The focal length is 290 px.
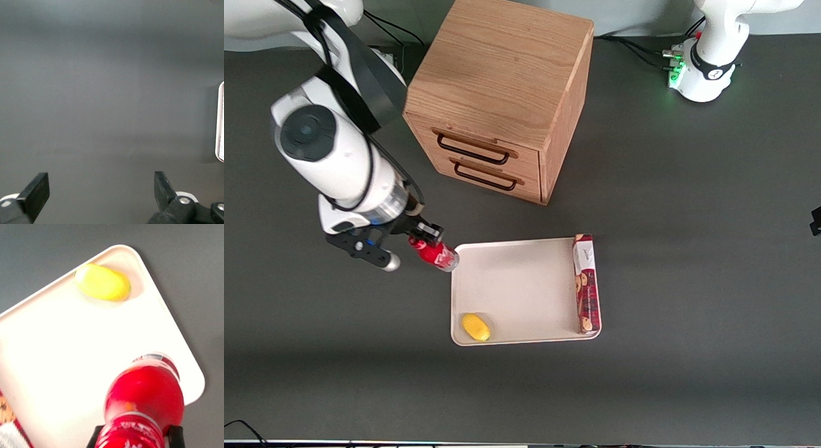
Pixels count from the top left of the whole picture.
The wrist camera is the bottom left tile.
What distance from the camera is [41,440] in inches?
19.91

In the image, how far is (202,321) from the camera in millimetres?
418

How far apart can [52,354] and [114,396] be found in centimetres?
34.3

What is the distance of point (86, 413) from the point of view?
0.480 metres

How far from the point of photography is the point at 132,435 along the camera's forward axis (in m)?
0.107

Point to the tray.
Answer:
(171, 350)

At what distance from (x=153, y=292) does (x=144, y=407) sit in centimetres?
31.4

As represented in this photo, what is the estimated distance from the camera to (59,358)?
0.481m

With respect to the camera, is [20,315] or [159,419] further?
[20,315]

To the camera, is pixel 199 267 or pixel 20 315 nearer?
pixel 199 267

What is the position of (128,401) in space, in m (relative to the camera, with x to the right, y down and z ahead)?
(0.008, 0.032, 0.143)

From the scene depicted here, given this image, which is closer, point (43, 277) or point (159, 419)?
point (159, 419)

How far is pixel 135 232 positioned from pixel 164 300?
10.9cm

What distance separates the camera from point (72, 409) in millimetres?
485

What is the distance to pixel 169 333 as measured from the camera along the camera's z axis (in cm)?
43.2

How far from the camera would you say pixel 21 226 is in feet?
1.548

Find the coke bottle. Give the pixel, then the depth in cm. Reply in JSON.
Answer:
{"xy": [141, 425], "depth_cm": 11.2}

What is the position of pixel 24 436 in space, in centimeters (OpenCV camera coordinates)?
(-14.6, 17.0, 50.6)

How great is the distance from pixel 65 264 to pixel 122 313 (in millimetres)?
116
